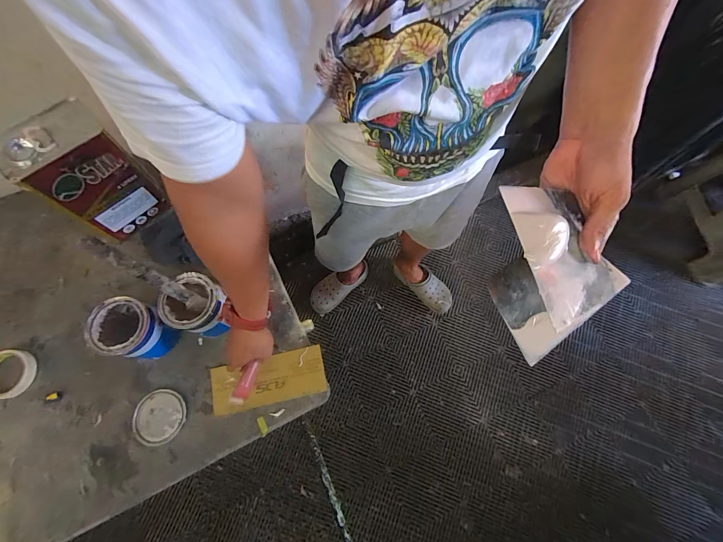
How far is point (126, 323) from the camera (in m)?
0.58
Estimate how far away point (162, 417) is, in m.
0.62
